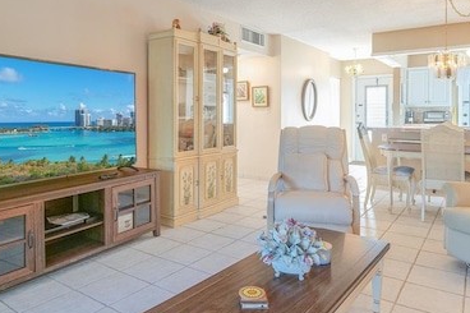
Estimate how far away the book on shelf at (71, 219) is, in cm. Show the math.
Opposite edges: (47, 222), (90, 216)
Actual size ~ 34.1 cm
Size in pixels = sqrt((90 - 47)**2 + (222 - 216)**2) = 43 px
Focal length ~ 360 px
Distance from the camera = focal length * actual size / size in pixels = 360 * 34.1 / 43 = 285.5 cm
